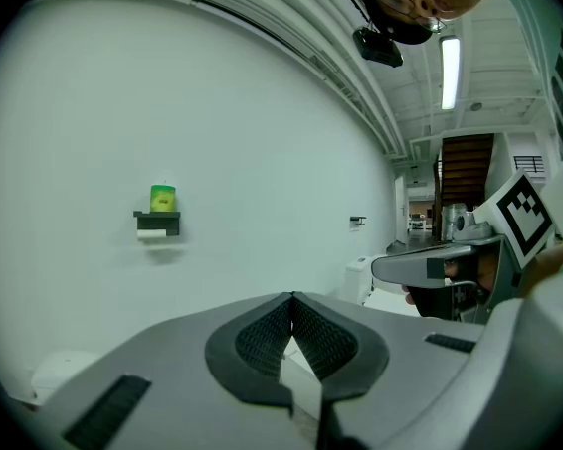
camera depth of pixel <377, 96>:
1242 millimeters
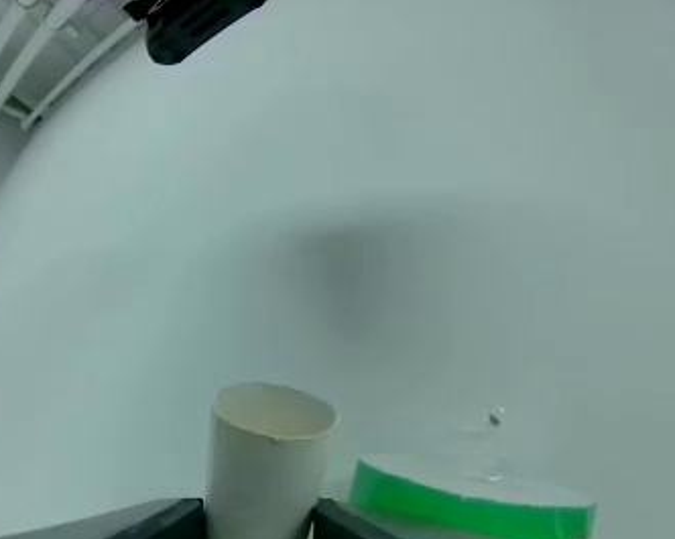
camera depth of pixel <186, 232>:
261 millimeters
